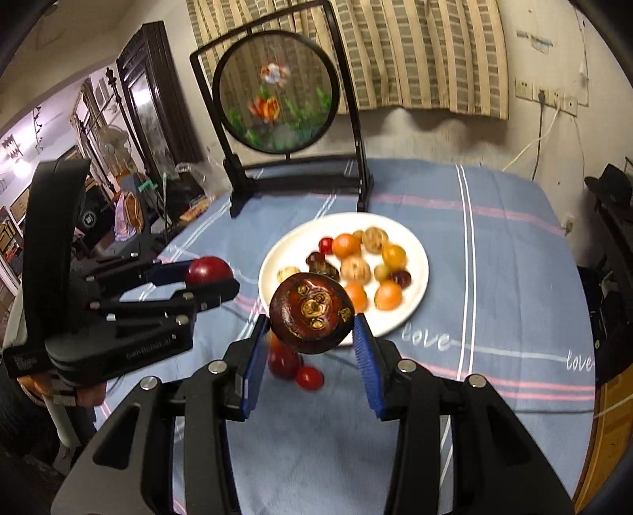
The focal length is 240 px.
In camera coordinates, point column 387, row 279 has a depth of 33.8 cm.
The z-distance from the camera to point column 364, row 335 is 9.8 cm.
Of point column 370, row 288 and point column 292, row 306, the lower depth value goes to point column 292, row 306.
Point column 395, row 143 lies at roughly 100.8 cm from the camera.
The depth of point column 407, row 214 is 44.3 cm.
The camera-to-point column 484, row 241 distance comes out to 33.8 cm.
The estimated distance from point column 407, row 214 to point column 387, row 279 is 17.4 cm.
